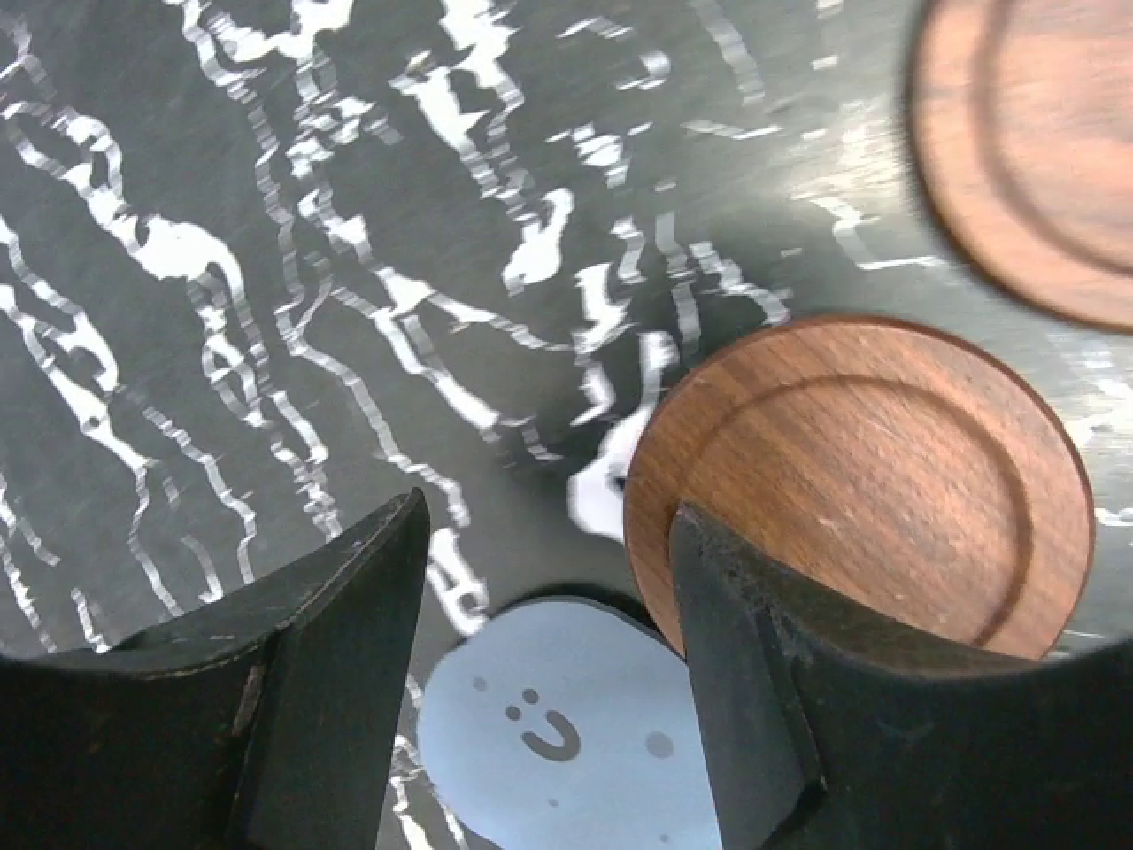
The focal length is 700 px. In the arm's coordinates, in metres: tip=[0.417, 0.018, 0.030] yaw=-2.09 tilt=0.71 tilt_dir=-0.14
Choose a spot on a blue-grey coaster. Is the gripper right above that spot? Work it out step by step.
Blue-grey coaster: pixel (560, 735)
Going straight down, the gripper lands at: (568, 494)
Gap right in the image ≈ 0.000 m
Gap up in the image ≈ -0.061 m
Image right, in the arm's axes = (cos(yaw), sin(yaw)) = (cos(-2.09), sin(-2.09)) = (-0.496, -0.868)
Image up, in the arm's axes = (-sin(yaw), cos(yaw)) = (0.868, -0.496)
Move = gap right * image right + gap up * image up = 0.000 * (-0.496, -0.868) + (-0.061) * (0.868, -0.496) = (-0.053, 0.030) m
New position = tip + move = (0.417, 0.018) + (-0.053, 0.030) = (0.364, 0.048) m
Distance to move = sqrt((-0.053)^2 + 0.030^2) = 0.061 m
Lined up (within 0.02 m)? 0.061 >= 0.02, so no
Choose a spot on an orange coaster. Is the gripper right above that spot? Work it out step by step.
Orange coaster: pixel (868, 447)
Going straight down, the gripper lands at: (568, 494)
Gap right in the image ≈ 0.062 m
Gap up in the image ≈ 0.021 m
Image right, in the arm's axes = (cos(yaw), sin(yaw)) = (cos(-2.09), sin(-2.09)) = (-0.496, -0.868)
Image up, in the arm's axes = (-sin(yaw), cos(yaw)) = (0.868, -0.496)
Move = gap right * image right + gap up * image up = 0.062 * (-0.496, -0.868) + 0.021 * (0.868, -0.496) = (-0.013, -0.064) m
New position = tip + move = (0.417, 0.018) + (-0.013, -0.064) = (0.404, -0.046) m
Distance to move = sqrt((-0.013)^2 + (-0.064)^2) = 0.065 m
Lined up (within 0.02 m)? 0.065 >= 0.02, so no
